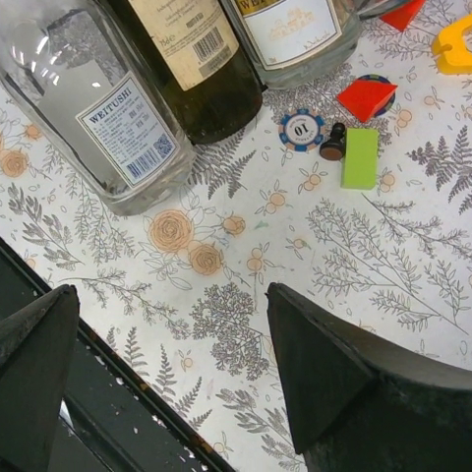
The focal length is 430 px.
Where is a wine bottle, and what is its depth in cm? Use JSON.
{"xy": [180, 31], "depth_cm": 29.4}
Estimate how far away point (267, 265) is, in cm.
36.9
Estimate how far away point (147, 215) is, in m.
0.394
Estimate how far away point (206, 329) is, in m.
0.369
